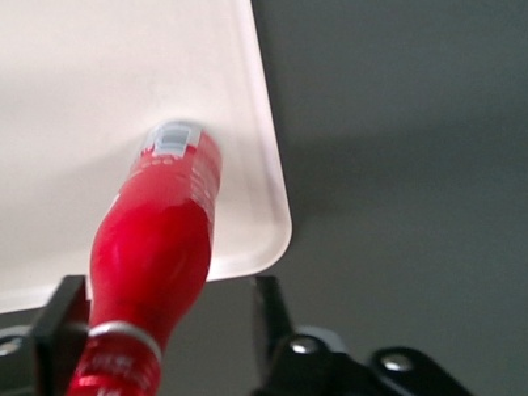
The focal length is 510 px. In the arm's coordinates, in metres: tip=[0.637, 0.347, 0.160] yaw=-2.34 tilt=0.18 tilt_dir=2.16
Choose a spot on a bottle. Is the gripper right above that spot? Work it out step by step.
Bottle: pixel (156, 252)
Where the gripper would land: (166, 275)
Gap right in the picture ≈ -0.005 m
Gap up in the picture ≈ 0.004 m
Picture right, in the arm's axes = (cos(yaw), sin(yaw)) = (cos(-2.34), sin(-2.34)) = (-0.696, -0.718)
Picture up, in the arm's axes = (-sin(yaw), cos(yaw)) = (0.718, -0.696)
Move = gap right × picture right + gap up × picture up = -0.005 × (-0.696, -0.718) + 0.004 × (0.718, -0.696) = (0.006, 0.001) m
New position = tip + move = (0.637, 0.347) + (0.006, 0.001) = (0.643, 0.348) m
Distance to move = √(0.006² + 0.001²) = 0.006 m
Lined up (within 0.02 m)? 0.006 < 0.02, so yes
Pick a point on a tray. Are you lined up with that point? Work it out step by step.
Tray: pixel (7, 34)
Where the gripper would land: (166, 275)
Gap right in the picture ≈ -0.106 m
Gap up in the picture ≈ 0.063 m
Picture right, in the arm's axes = (cos(yaw), sin(yaw)) = (cos(-2.34), sin(-2.34)) = (-0.696, -0.718)
Picture up, in the arm's axes = (-sin(yaw), cos(yaw)) = (0.718, -0.696)
Move = gap right × picture right + gap up × picture up = -0.106 × (-0.696, -0.718) + 0.063 × (0.718, -0.696) = (0.119, 0.032) m
New position = tip + move = (0.637, 0.347) + (0.119, 0.032) = (0.756, 0.379) m
Distance to move = √(0.119² + 0.032²) = 0.123 m
Lined up (within 0.02 m)? 0.123 ≥ 0.02, so no
